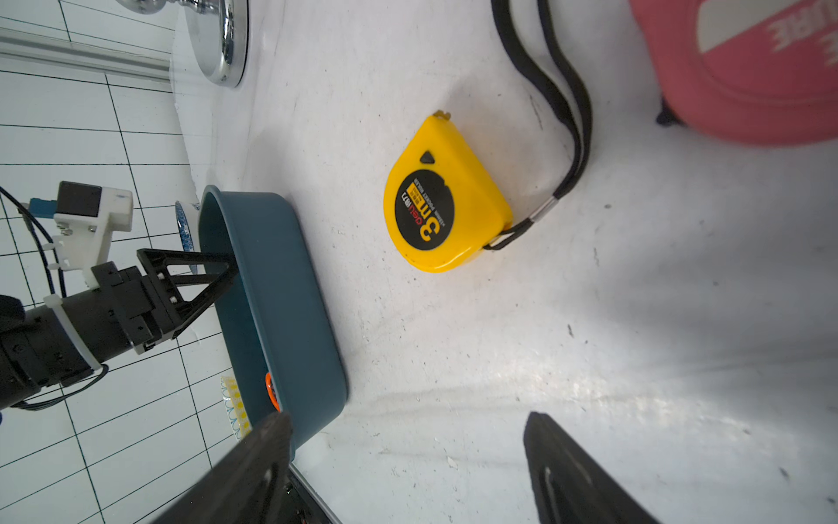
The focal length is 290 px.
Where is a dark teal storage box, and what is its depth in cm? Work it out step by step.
Pixel: (272, 310)
Edge pixels: (236, 192), (308, 438)
Span in pixels = sqrt((308 - 236)**2 + (438 - 192)**2) = 256 px
Physical span ~ 21.0 cm
Depth = focal length * physical span / span in pixels = 290 * 21.0 / 256 = 23.8 cm
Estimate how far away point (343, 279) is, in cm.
25.2
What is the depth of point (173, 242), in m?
0.634
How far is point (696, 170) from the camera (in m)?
0.089
